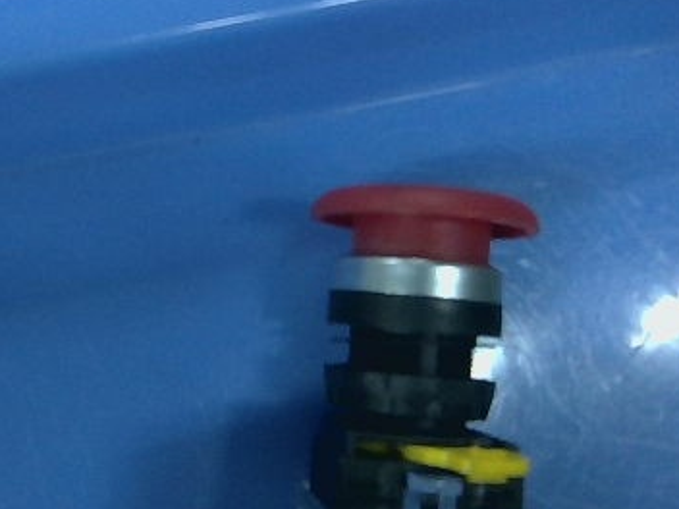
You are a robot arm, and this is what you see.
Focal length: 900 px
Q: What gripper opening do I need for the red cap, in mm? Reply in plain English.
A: About 13 mm across.
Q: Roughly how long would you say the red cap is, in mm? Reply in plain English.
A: Somewhere around 41 mm.
